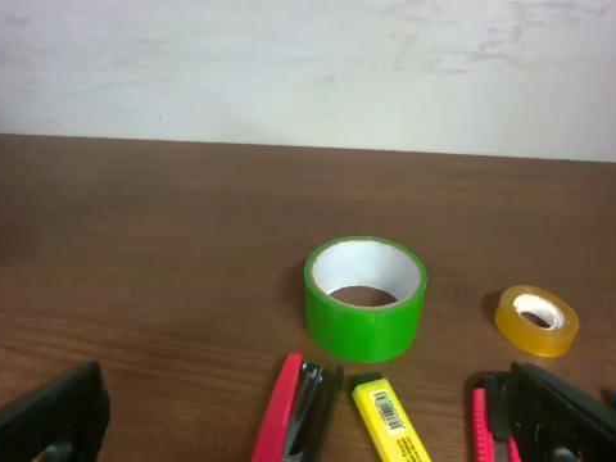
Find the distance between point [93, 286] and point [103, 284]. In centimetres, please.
0.9
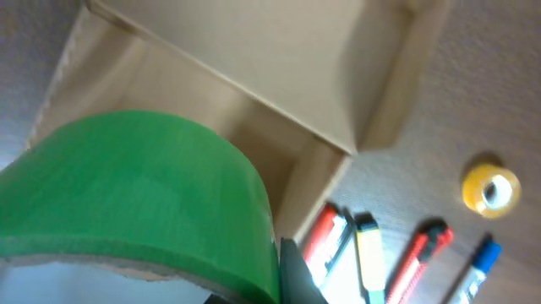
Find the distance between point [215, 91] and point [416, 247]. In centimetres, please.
28.8
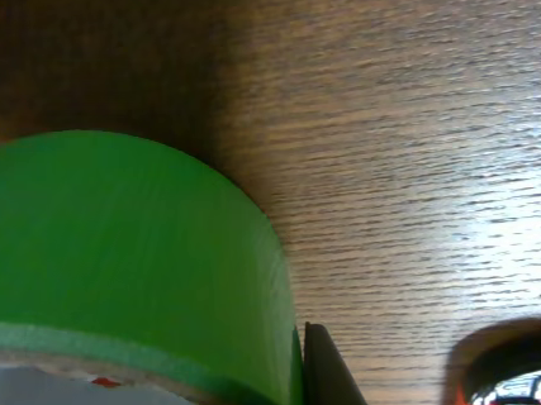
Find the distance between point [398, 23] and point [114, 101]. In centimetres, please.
5.9
